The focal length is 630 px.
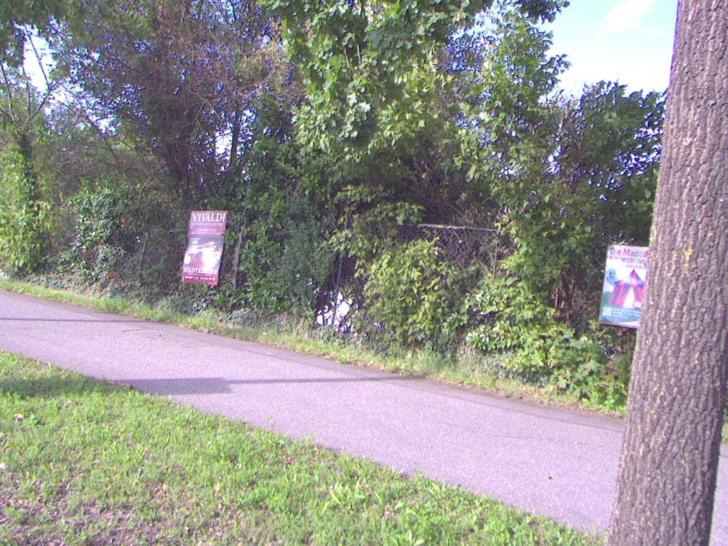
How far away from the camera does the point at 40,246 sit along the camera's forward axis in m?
12.5

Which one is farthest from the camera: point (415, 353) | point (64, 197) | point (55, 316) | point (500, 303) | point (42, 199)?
point (64, 197)

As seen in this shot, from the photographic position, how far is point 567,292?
8036mm

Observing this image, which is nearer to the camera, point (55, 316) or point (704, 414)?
point (704, 414)

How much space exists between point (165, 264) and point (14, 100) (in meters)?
5.43

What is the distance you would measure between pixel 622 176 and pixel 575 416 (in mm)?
3345

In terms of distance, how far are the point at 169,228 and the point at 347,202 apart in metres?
3.71

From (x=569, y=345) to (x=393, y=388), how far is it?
1.97m

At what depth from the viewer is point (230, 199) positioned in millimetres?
11047

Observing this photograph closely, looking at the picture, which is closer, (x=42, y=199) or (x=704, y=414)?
(x=704, y=414)

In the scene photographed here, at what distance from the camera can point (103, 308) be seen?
10.8 meters

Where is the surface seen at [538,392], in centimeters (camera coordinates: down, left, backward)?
(132, -199, -717)

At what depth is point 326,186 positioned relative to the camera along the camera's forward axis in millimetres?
9321

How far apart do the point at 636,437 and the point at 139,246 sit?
9.68 m

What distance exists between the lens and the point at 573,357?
701 centimetres

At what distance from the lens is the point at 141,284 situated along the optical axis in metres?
11.0

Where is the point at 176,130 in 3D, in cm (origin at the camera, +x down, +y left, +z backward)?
(-233, 320, -1070)

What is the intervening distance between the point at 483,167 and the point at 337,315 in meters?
2.95

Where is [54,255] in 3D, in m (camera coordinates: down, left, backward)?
(-0.34, 6.37, -12.84)

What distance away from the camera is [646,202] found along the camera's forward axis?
22.4 feet

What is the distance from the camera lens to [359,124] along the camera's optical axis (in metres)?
4.52

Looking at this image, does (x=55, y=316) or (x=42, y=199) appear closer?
(x=55, y=316)

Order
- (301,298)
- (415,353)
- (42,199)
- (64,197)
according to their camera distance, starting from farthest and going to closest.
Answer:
(64,197) > (42,199) > (301,298) > (415,353)
